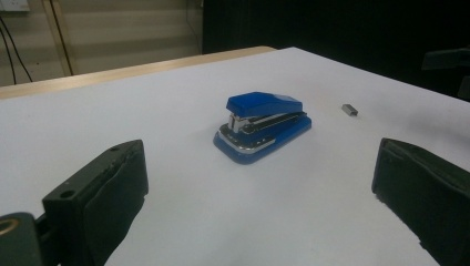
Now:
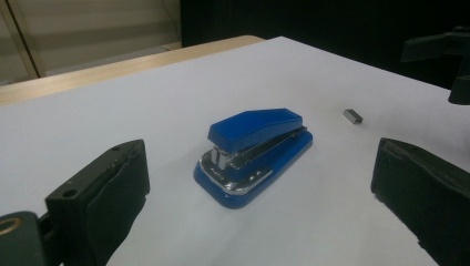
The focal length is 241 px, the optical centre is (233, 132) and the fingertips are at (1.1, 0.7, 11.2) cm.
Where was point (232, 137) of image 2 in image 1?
[244, 105]
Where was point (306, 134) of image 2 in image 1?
[306, 118]
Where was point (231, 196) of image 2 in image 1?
[241, 154]
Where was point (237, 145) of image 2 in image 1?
[248, 112]
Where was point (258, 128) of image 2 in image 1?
[266, 102]
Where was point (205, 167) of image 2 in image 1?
[223, 133]
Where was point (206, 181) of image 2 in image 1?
[223, 144]
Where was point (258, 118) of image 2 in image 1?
[266, 96]
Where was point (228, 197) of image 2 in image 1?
[240, 155]
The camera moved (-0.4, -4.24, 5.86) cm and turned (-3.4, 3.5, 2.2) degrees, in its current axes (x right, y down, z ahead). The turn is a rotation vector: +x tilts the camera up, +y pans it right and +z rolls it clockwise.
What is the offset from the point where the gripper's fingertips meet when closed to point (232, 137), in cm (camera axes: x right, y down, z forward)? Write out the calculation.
In image 1: (244, 105)
Lens distortion: small
With the camera's turn undone = (244, 105) rotated by (3.4, -3.5, -2.2) degrees = (228, 90)
Disparity in y = 90 - 137 = -47 px
Pixels from centre = 90 - 132 = -42 px
Depth = (focal length * move down - pixels from centre * move ahead) / disparity = (241 * (-4.24) - (-42) * 5.86) / (-47) = (-1021.84 - (-246.12)) / (-47) = -775.72 / (-47) = 16.5 cm
Right of the camera = (x - centre x) * depth / focal length = (232 - 233) * 16.5 / 241 = -0.1 cm
Down from the camera = (y - centre y) * depth / focal length = (137 - 132) * 16.5 / 241 = 0.3 cm
From the fingertips = (right, down, depth) - fingertips = (-0.1, 0.3, 16.5) - (1.1, 0.7, 11.2) = (-1.2, -0.4, 5.3) cm
Would closing now pinch that exact spot? no
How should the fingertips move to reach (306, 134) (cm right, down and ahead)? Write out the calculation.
In image 1: (306, 118)
Lens distortion: small
With the camera's turn undone = (306, 118) rotated by (3.4, -3.5, -2.2) degrees = (290, 101)
Disparity in y = 101 - 134 = -33 px
Pixels from centre = 101 - 132 = -31 px
Depth = (focal length * move down - pixels from centre * move ahead) / disparity = (241 * (-4.24) - (-31) * 5.86) / (-33) = (-1021.84 - (-181.66)) / (-33) = -840.18 / (-33) = 25.5 cm
Right of the camera = (x - centre x) * depth / focal length = (306 - 233) * 25.5 / 241 = 7.7 cm
Down from the camera = (y - centre y) * depth / focal length = (134 - 132) * 25.5 / 241 = 0.2 cm
From the fingertips = (right, down, depth) - fingertips = (7.7, 0.2, 25.5) - (1.1, 0.7, 11.2) = (6.6, -0.5, 14.3) cm
Would closing now pinch that exact spot? no
